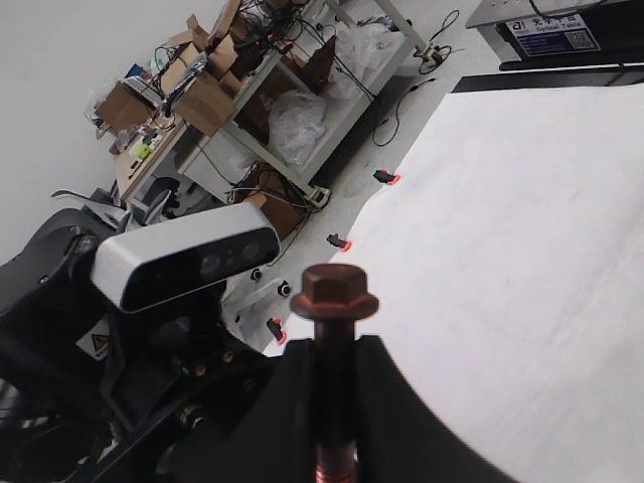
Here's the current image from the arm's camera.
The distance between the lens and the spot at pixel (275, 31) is two hundred twenty-four centimetres.
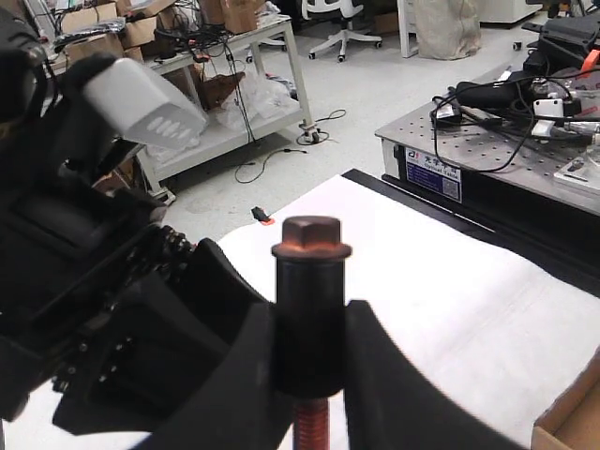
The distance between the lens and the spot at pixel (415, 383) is eight centimetres.
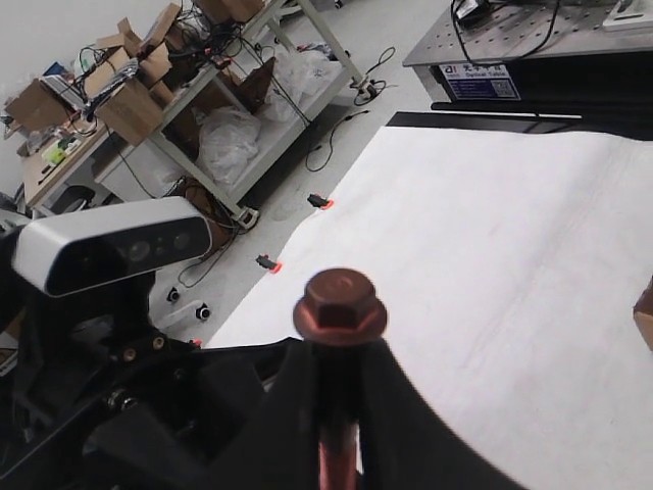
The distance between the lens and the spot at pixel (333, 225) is seventy-three centimetres.
